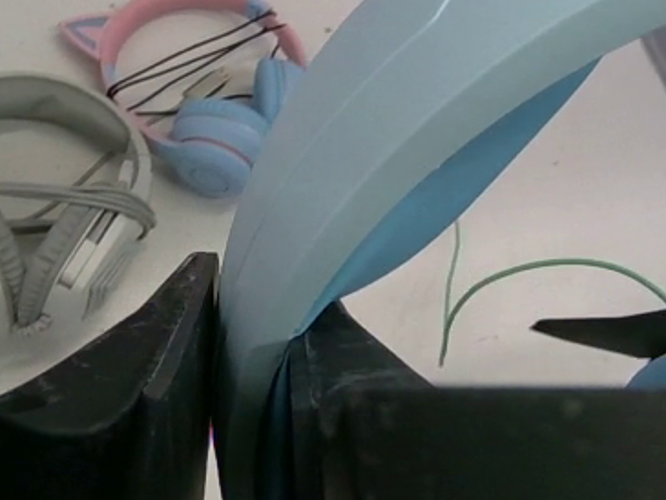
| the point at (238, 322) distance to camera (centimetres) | 10.5 |
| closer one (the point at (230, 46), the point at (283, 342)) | point at (283, 342) |
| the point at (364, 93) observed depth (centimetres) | 9.1 |
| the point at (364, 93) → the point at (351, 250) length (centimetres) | 2.0 |
